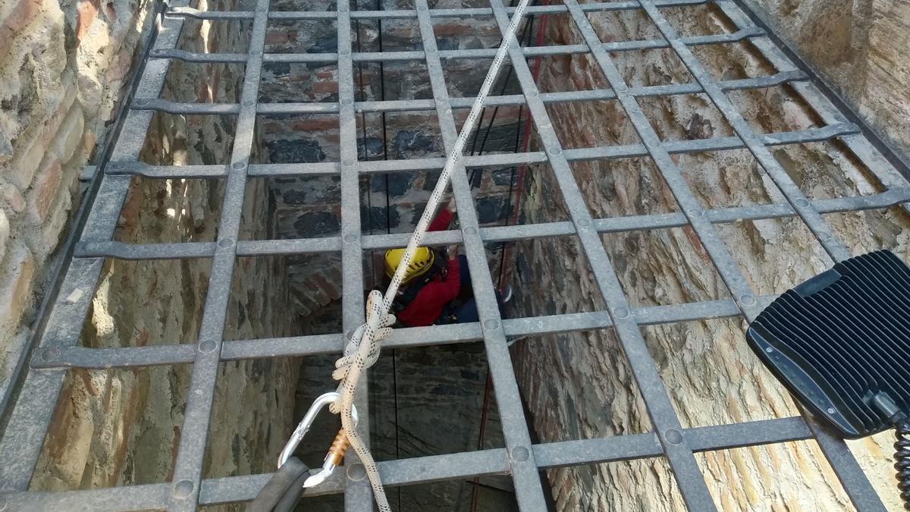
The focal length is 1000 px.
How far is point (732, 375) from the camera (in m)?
1.65
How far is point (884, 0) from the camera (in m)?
1.45
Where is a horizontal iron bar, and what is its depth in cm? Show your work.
Pixel: (487, 234)
Edge pixels: (80, 252), (908, 195)
Size in pixels = sqrt((908 - 80)^2 + (252 - 195)^2) = 830 px
Real size: about 116.6 cm
Depth = focal length * real size / size in pixels = 1000 * 116.6 / 830 = 140.5 cm
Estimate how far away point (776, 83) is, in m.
1.64
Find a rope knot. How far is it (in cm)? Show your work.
Pixel: (361, 349)
Edge pixels: (333, 412), (381, 293)
Size in pixels = sqrt((381 - 333)^2 + (412 - 293)^2) = 128 px
Real size: about 14.0 cm
Depth = focal length * real size / size in pixels = 1000 * 14.0 / 128 = 109.4 cm
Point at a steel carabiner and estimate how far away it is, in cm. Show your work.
Pixel: (332, 449)
Edge pixels: (309, 486), (329, 392)
Size in pixels = sqrt((329 - 309)^2 + (486 - 392)^2) = 96 px
Real size: about 10.5 cm
Depth = focal length * real size / size in pixels = 1000 * 10.5 / 96 = 109.4 cm
